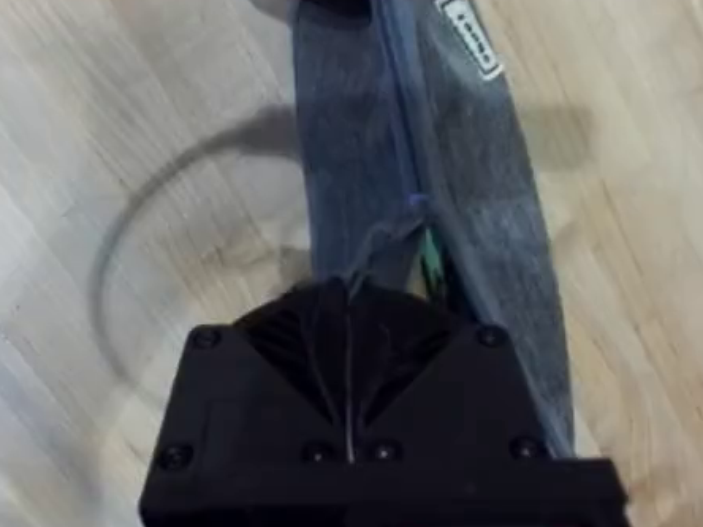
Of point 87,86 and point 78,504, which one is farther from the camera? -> Point 78,504 is more distant.
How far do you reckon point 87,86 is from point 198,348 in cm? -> They're about 18.2 cm apart.
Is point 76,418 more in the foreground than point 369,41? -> no
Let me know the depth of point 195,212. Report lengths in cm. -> Approximately 27.7 cm.
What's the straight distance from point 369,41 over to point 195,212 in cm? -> It comes to 12.0 cm.
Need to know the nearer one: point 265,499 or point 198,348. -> Looks like point 265,499.
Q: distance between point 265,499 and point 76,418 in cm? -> They're about 24.1 cm apart.
